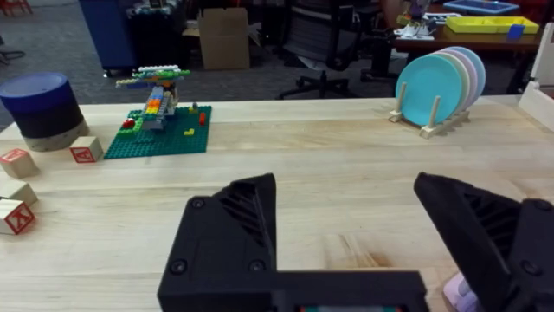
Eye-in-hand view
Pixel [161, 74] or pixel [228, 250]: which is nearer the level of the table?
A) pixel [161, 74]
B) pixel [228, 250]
A
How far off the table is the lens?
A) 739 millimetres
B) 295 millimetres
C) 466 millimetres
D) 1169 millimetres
B
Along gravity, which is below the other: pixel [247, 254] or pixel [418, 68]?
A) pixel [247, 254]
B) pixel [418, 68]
B
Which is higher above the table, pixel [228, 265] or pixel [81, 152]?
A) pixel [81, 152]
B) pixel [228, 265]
B
